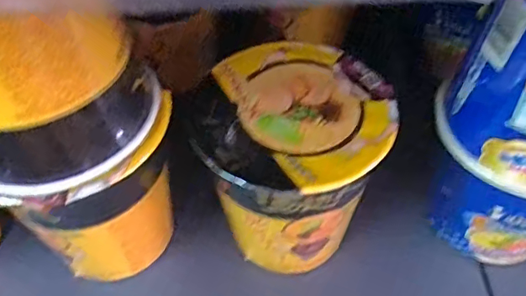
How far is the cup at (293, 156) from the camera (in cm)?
31.2
